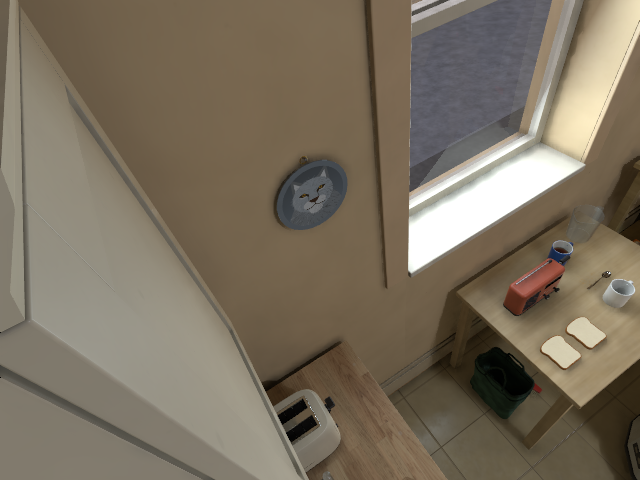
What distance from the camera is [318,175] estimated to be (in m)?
0.910

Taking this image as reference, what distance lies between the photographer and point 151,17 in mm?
573

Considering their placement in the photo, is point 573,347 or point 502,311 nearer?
point 573,347

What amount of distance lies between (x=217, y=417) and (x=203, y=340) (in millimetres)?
191

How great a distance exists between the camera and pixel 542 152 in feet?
5.690

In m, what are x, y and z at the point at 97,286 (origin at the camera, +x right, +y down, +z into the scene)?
(-0.112, 0.023, 0.192)

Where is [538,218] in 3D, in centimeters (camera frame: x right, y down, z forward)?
(102.9, -10.1, 180.4)

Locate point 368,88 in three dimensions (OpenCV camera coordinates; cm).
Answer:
(10.8, -33.8, 85.4)

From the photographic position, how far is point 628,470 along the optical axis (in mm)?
1793

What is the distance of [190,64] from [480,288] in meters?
1.503

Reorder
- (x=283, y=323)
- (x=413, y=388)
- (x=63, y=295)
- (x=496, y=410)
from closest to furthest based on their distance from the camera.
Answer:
(x=63, y=295) → (x=283, y=323) → (x=496, y=410) → (x=413, y=388)

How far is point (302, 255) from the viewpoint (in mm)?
1083

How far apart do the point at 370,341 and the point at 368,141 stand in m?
0.995

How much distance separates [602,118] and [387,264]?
1048mm

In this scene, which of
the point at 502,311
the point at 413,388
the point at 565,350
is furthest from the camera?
the point at 413,388

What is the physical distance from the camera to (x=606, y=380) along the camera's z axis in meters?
1.377

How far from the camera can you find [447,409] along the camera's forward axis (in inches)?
82.39

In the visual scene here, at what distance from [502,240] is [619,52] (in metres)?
0.801

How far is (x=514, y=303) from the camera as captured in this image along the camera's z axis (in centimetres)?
154.8

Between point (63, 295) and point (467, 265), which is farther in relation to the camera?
point (467, 265)

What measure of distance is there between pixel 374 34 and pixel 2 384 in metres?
0.809

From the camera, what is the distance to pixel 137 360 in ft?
0.626

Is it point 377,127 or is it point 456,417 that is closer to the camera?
point 377,127
